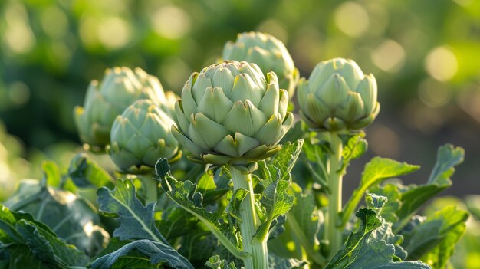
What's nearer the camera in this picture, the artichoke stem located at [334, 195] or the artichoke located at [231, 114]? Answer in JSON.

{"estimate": "artichoke"}

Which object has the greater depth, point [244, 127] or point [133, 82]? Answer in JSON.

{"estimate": "point [133, 82]"}

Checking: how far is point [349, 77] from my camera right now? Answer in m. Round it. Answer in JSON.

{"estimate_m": 1.2}

